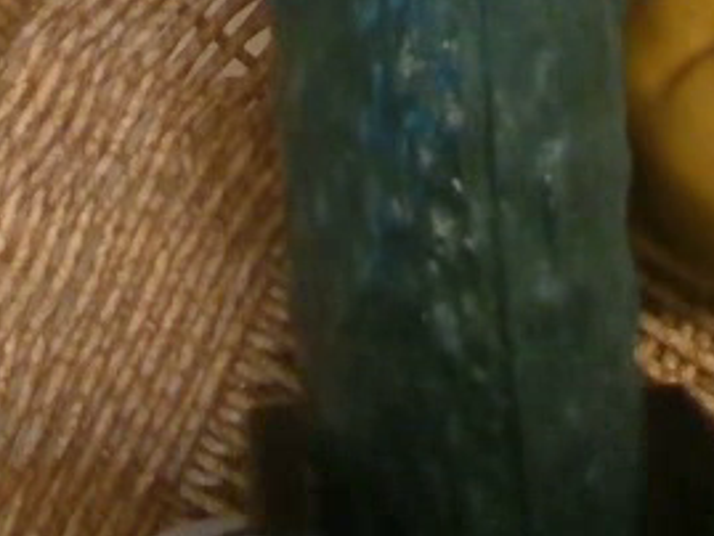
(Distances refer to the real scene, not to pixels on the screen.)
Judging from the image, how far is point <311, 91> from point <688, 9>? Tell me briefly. Just about 47 mm.
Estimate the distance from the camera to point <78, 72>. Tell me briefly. The depth is 230 mm.
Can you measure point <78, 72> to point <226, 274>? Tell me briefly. About 42 mm apart.
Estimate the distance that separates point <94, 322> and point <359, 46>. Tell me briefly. Around 96 mm, point to point.
